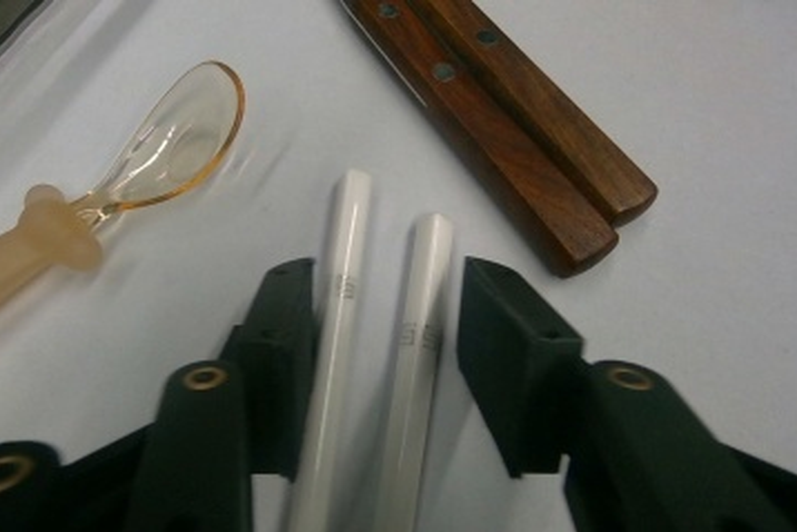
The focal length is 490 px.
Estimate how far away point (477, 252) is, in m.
0.123
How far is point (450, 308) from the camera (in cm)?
11.7
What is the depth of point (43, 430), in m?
0.107
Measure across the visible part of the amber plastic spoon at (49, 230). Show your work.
Physical size ~ 1.9 cm
Endpoints: (26, 199), (76, 267)
Size in the image = sqrt((76 - 26)**2 + (267 - 199)**2) = 84 px
